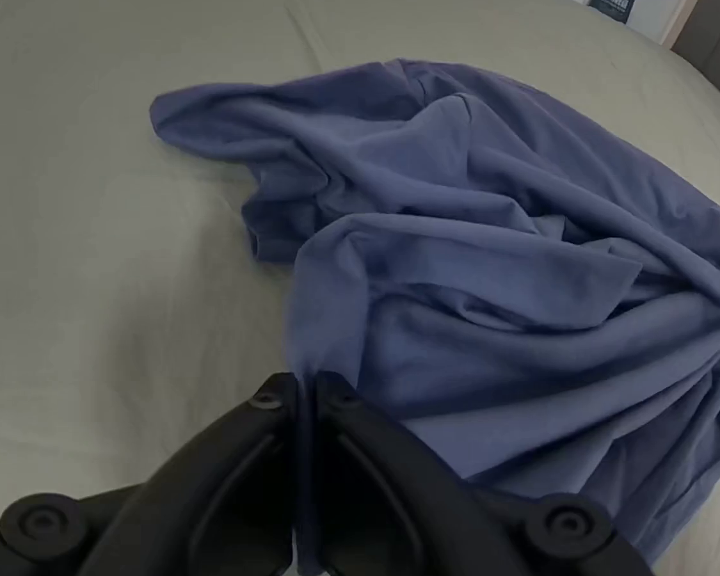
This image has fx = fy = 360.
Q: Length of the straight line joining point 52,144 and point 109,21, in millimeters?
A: Straight line: 138 mm.
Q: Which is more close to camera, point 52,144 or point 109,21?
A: Should be point 52,144.
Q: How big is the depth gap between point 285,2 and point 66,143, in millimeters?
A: Roughly 93 mm farther from the camera.
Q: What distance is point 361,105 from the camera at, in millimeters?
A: About 183 mm.
